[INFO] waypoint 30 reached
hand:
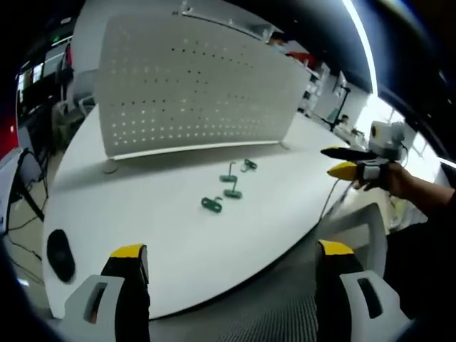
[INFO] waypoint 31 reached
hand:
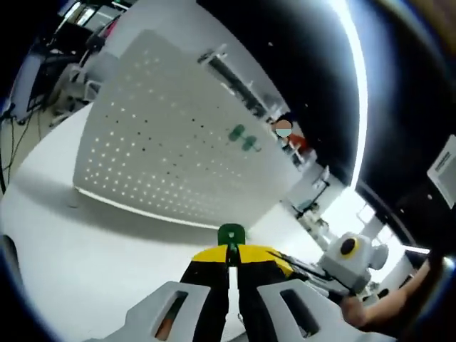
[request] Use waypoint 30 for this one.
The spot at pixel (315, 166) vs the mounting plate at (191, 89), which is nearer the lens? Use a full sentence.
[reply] Of the mounting plate at (191, 89) and the spot at pixel (315, 166), the one nearer the lens is the mounting plate at (191, 89).
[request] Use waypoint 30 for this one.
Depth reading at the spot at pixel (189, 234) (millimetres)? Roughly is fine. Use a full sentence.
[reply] Relative to the camera, the spot at pixel (189, 234) sits at a depth of 249 mm.
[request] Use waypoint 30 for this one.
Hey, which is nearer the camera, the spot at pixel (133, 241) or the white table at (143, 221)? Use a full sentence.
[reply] Measured from the camera, the closer of the spot at pixel (133, 241) and the white table at (143, 221) is the spot at pixel (133, 241).
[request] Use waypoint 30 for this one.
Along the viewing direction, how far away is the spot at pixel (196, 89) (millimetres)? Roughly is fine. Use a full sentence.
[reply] Along the camera's viewing axis, the spot at pixel (196, 89) is 332 mm out.
